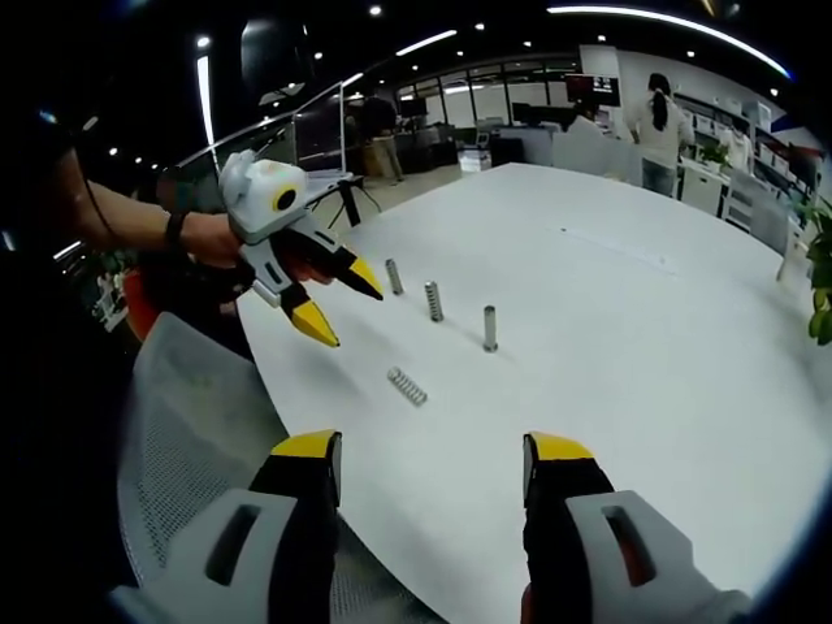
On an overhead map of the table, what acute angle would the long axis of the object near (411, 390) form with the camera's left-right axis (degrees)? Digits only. 51
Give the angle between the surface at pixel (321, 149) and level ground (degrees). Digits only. 77
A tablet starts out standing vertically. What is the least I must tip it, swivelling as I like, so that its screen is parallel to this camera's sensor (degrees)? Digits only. 38
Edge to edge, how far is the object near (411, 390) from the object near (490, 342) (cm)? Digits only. 8.5
